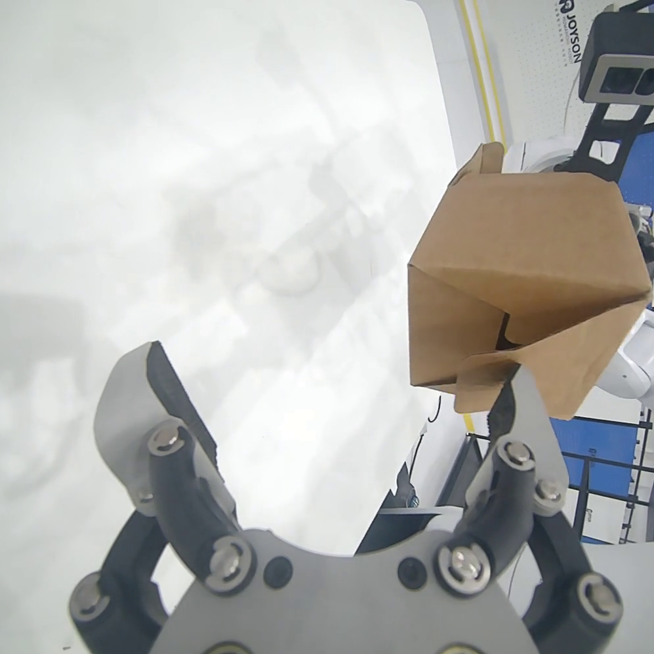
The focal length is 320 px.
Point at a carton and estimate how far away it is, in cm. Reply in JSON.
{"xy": [529, 270], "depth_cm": 10.7}
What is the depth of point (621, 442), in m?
3.001
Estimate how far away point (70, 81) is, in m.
0.164
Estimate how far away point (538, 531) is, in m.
0.078
